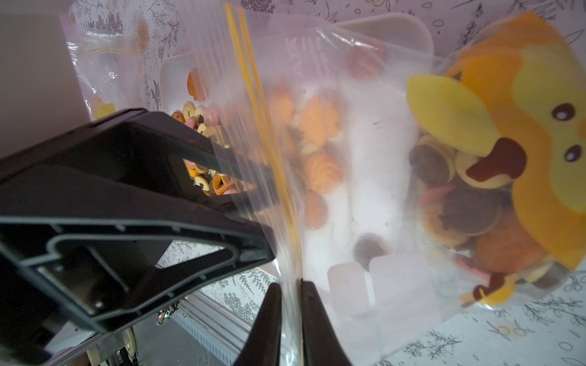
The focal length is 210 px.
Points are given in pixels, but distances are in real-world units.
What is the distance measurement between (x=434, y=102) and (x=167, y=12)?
0.40 metres

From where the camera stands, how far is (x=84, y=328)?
107 millimetres

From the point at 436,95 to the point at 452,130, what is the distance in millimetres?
18

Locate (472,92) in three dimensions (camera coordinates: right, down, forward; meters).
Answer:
(0.085, -0.038, 0.095)

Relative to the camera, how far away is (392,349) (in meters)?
0.22

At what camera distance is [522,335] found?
6.25 inches

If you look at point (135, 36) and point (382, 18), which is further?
point (135, 36)

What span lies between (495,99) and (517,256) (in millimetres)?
79

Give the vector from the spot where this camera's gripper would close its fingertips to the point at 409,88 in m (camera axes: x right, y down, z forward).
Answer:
(0.062, -0.095, 0.013)

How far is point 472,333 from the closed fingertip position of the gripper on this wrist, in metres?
0.19

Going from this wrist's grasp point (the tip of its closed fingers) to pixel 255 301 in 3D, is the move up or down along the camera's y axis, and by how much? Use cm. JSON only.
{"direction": "down", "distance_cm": 13.6}

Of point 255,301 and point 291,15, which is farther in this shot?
point 255,301

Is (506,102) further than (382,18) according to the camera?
No

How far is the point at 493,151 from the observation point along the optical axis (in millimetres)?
100

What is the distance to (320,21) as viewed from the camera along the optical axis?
0.19 m

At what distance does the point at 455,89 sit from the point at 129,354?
1.24 metres

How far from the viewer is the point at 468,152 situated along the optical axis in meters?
0.11

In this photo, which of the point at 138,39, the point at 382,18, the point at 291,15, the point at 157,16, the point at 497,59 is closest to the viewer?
the point at 497,59

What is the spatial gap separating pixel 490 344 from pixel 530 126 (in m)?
0.18

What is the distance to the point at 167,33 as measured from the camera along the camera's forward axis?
328mm

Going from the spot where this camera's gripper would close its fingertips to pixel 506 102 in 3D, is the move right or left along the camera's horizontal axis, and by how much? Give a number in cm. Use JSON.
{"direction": "right", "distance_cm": 9.8}

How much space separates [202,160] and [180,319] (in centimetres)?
55.8

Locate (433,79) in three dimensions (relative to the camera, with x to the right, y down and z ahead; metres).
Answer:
(0.071, -0.046, 0.101)

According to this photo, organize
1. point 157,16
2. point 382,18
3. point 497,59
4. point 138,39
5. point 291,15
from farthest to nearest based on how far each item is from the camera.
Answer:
point 138,39 > point 157,16 > point 291,15 > point 382,18 > point 497,59

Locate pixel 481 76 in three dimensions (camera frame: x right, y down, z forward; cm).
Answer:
(8.6, -4.3, 9.1)

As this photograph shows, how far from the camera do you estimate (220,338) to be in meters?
0.42

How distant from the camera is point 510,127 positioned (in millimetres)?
95
